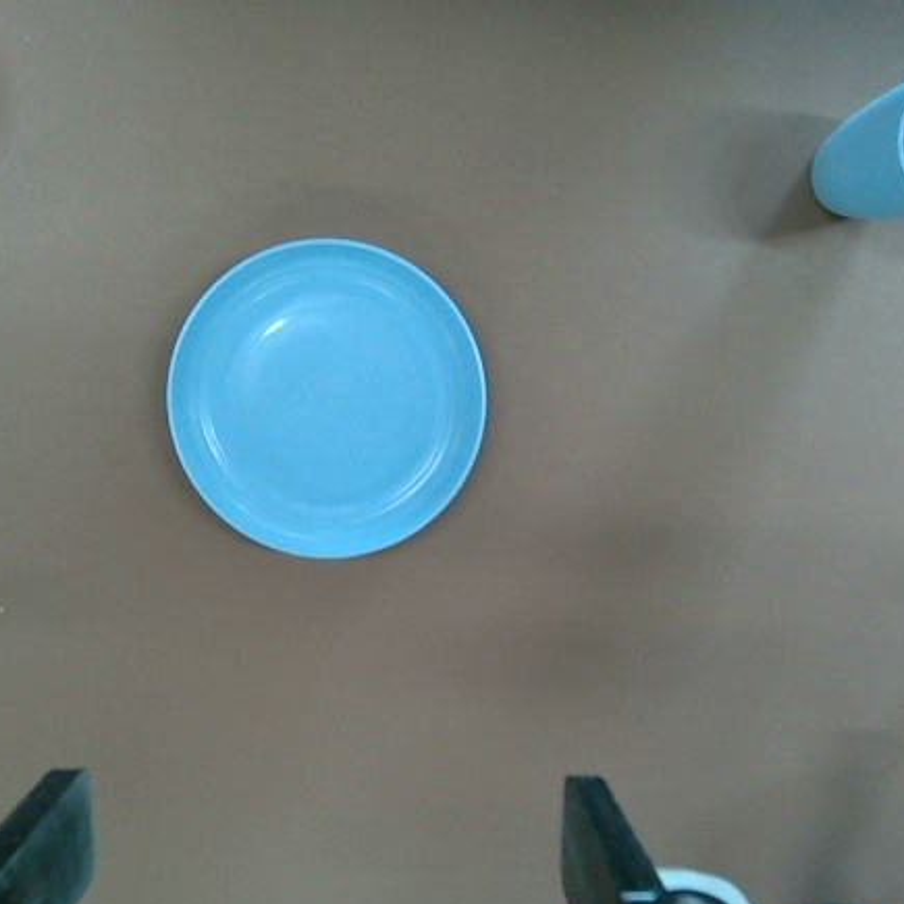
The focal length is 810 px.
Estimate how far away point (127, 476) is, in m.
0.533
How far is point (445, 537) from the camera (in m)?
0.549
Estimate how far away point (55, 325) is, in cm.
51.2
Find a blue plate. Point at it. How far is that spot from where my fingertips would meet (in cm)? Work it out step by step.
Where the fingertips would meet: pixel (334, 794), depth ≈ 16.4 cm
Blue plate: pixel (325, 400), depth ≈ 52.1 cm
Ahead = object depth − fingertip depth = 52.1 − 16.4 = 35.7 cm
Right of the fingertips ≈ -3.0 cm
Down from the fingertips ≈ -12.6 cm
Total distance = √(ahead² + right² + down²) = √(35.7² + (-3.0)² + (-12.6)²) = 38.0 cm
